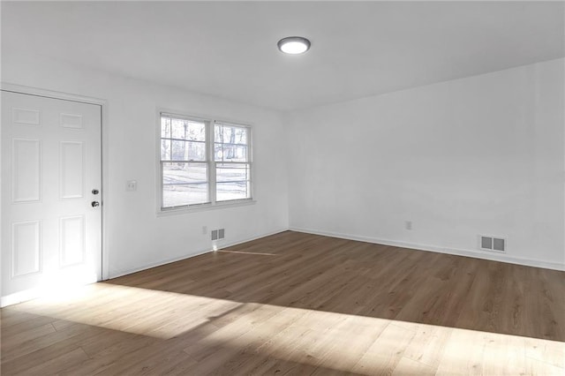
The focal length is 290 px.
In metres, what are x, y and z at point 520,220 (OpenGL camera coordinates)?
(3.16, -0.43, -3.91)

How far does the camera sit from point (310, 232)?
239 inches

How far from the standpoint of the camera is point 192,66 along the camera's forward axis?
3.53m

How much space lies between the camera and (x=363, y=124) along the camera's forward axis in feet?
17.3

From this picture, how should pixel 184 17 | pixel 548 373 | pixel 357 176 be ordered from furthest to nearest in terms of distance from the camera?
1. pixel 357 176
2. pixel 184 17
3. pixel 548 373

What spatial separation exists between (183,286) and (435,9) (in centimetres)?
365

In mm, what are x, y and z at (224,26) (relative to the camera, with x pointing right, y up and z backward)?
(-515, 1435, -2617)

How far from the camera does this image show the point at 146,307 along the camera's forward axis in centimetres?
284

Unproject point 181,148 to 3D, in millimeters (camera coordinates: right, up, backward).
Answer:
(-1556, 605, -4523)

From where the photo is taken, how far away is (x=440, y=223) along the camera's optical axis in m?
4.54

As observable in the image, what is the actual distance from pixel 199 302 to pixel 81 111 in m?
2.57

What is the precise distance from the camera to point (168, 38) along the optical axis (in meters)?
2.80

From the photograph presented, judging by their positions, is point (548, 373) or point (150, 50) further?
point (150, 50)

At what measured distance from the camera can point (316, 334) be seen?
91.7 inches

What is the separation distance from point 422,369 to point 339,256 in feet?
8.31

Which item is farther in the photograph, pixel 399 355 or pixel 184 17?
pixel 184 17

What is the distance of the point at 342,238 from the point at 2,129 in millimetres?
4945

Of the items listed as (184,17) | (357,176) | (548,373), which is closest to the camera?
(548,373)

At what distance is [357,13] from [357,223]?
12.2 ft

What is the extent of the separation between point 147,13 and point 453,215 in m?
4.58

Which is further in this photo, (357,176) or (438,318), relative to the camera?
(357,176)

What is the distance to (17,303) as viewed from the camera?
296 centimetres

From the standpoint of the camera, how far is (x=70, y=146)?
3328 millimetres
